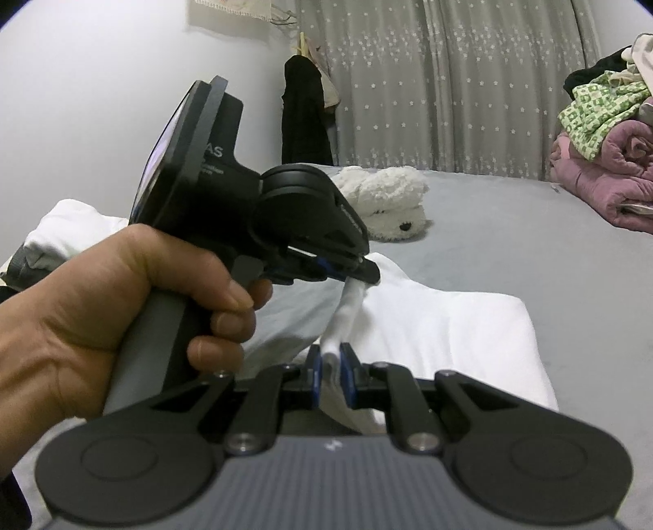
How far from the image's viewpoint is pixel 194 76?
152.2 centimetres

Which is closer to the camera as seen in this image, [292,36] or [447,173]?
[447,173]

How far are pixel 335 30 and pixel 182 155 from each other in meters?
3.031

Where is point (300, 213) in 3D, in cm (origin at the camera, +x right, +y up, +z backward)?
(-1.5, 3.3, -14.4)

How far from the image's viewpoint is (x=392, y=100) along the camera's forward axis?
86.22 inches

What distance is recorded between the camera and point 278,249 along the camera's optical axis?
0.541ft

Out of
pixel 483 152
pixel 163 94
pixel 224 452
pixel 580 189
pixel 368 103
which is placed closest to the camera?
pixel 224 452

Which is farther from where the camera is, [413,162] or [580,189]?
[413,162]

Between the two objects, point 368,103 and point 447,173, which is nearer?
point 447,173

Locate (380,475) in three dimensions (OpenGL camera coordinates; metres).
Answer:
(0.009, -0.035, -0.046)

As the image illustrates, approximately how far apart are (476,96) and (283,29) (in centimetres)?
198.8

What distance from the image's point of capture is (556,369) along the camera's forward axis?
18.5cm

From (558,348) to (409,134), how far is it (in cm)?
245.3

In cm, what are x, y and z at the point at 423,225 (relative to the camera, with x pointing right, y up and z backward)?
(15.5, 9.4, -49.3)

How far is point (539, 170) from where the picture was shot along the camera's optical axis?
72.98 inches

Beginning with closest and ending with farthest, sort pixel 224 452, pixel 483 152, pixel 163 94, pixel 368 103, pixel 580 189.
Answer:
pixel 224 452 → pixel 580 189 → pixel 163 94 → pixel 483 152 → pixel 368 103

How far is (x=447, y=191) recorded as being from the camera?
82.4cm

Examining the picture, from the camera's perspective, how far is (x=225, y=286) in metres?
0.121

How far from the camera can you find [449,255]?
405 mm

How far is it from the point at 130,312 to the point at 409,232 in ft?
1.447

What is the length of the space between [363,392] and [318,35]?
126.18 inches

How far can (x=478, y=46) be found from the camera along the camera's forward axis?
161.5 cm

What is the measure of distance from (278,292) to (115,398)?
0.834 ft
